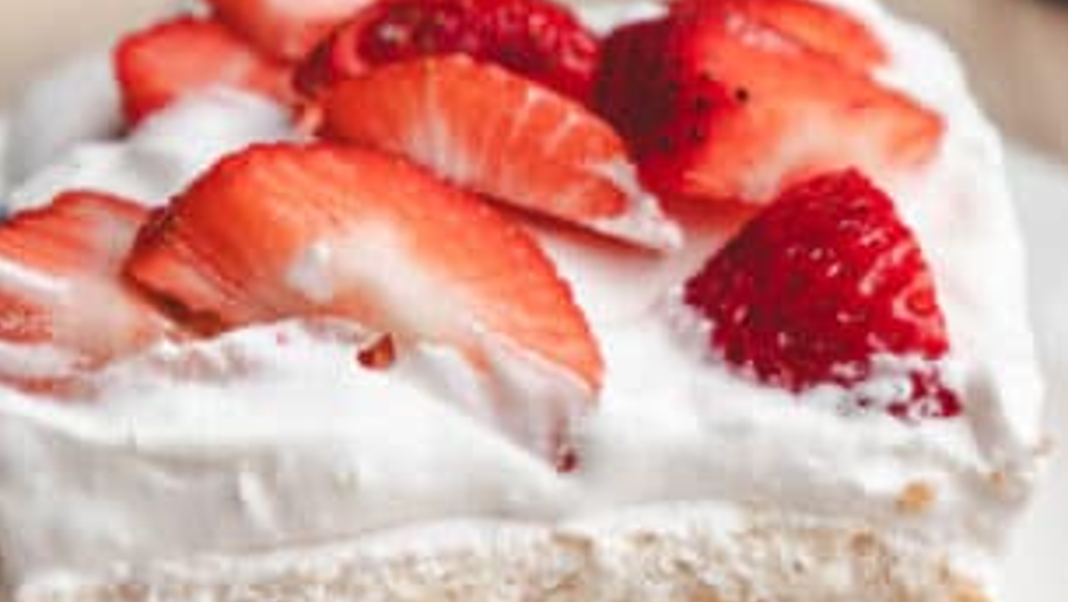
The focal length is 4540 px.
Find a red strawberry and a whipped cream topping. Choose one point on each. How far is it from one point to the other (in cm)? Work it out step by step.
Red strawberry: pixel (362, 257), depth ~ 30.7 cm
Whipped cream topping: pixel (505, 432), depth ~ 30.6 cm
Offset across the image ~ 1.5 cm
Depth offset = 30.7 - 30.6 = 0.1 cm
Total distance = sqrt(offset across the image**2 + depth offset**2) = sqrt(1.5**2 + 0.1**2) = 1.5 cm
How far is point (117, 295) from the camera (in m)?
0.310
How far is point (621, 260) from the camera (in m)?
0.318
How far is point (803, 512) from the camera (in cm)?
30.8
